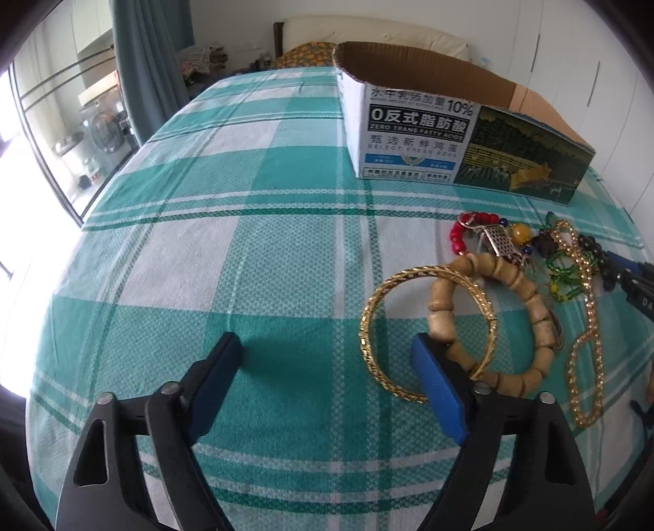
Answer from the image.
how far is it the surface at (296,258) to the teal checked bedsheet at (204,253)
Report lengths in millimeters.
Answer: 61
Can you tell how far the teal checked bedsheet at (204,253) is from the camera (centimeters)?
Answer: 15.2
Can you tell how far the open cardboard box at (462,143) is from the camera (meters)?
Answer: 0.158
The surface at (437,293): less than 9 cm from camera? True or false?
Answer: False.
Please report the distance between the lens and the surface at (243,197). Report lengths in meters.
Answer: 0.183
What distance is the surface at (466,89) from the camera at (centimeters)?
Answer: 25.8
